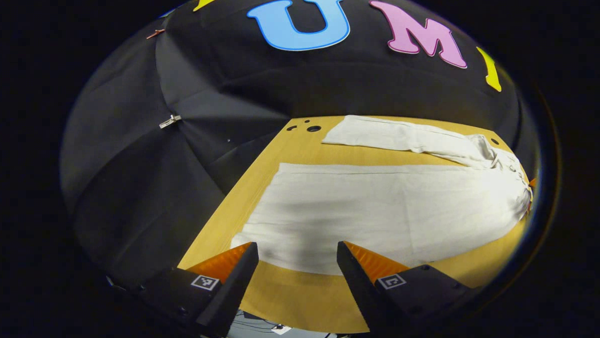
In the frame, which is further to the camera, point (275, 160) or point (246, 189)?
point (275, 160)

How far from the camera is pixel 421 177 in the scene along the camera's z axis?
0.906 ft

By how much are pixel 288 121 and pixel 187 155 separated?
0.53 m

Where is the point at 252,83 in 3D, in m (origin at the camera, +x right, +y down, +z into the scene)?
(-0.195, -0.401, 0.557)

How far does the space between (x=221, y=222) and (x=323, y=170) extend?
25.6cm

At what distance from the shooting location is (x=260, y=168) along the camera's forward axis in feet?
1.40

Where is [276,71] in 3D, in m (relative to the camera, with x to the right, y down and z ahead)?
(-0.084, -0.415, 0.492)

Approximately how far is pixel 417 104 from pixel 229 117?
2.671ft

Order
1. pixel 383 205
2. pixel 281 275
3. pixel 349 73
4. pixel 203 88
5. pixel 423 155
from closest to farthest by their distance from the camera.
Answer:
1. pixel 281 275
2. pixel 383 205
3. pixel 423 155
4. pixel 349 73
5. pixel 203 88

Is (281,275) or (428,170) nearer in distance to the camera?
(281,275)

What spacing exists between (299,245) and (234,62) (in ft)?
2.31

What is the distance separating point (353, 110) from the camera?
600 mm

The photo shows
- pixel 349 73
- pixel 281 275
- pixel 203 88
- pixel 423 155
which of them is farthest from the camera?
pixel 203 88

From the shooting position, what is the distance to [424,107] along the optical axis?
0.44m

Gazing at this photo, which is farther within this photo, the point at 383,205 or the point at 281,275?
the point at 383,205

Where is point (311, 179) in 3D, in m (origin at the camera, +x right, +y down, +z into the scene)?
(0.025, 0.026, 0.343)

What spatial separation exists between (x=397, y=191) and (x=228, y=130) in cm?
73.9

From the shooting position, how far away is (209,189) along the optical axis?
74.5cm

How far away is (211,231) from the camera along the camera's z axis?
26.1cm

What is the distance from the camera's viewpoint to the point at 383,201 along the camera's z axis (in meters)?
0.25

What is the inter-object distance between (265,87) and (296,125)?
0.749 feet

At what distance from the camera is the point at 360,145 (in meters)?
0.43

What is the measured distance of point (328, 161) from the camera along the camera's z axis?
0.39 m
